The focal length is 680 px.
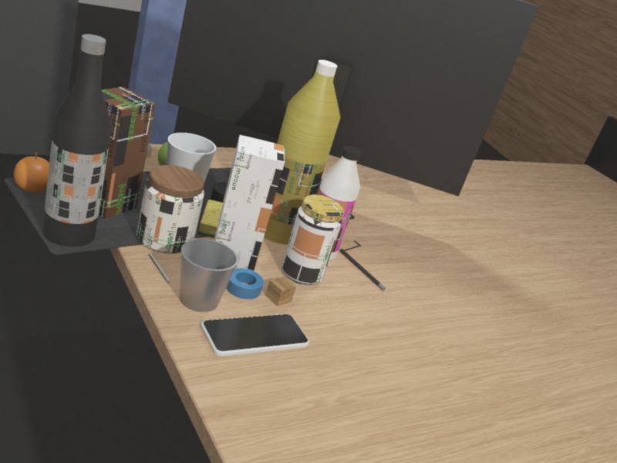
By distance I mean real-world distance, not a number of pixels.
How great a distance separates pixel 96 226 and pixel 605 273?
41.20 inches

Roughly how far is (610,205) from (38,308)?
5.506 feet

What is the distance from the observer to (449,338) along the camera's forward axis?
3.517 ft

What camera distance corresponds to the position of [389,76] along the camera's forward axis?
1254 millimetres

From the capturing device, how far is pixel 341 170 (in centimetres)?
111.5

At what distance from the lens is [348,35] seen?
123.4cm

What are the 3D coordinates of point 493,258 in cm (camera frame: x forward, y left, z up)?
(136.9, -37.0, -5.5)

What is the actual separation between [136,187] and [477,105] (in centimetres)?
62.6

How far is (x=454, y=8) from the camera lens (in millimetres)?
1185

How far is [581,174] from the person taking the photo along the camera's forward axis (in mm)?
2058

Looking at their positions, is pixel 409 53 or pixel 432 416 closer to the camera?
pixel 432 416

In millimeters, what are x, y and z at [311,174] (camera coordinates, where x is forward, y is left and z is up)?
(1126, -4, 95)

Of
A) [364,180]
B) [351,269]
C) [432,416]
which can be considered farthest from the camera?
[364,180]

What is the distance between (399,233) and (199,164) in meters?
0.434

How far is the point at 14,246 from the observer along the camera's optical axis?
7.535 feet

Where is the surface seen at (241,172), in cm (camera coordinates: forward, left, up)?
(99.3, 9.7, 8.6)

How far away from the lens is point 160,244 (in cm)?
104.3

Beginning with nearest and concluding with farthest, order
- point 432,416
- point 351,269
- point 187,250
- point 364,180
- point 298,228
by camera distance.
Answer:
point 432,416
point 187,250
point 298,228
point 351,269
point 364,180

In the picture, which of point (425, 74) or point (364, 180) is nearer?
point (425, 74)

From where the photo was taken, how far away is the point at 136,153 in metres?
1.086

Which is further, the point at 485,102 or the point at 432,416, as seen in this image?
the point at 485,102

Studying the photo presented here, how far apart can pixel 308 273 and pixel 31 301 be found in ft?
4.333

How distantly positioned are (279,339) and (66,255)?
1601mm
